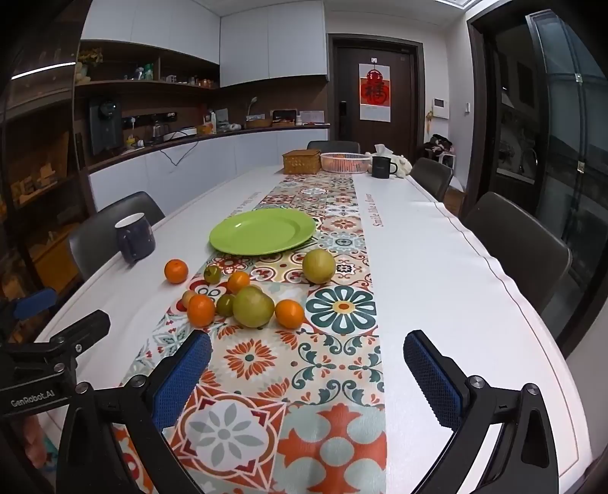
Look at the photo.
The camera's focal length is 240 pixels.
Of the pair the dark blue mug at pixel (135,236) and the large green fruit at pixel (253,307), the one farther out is the dark blue mug.
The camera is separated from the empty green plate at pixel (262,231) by 0.492 metres.
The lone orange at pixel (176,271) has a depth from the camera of 0.331 metres.
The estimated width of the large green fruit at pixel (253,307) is 0.048 metres.
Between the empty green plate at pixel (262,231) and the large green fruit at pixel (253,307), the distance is 0.270 metres.
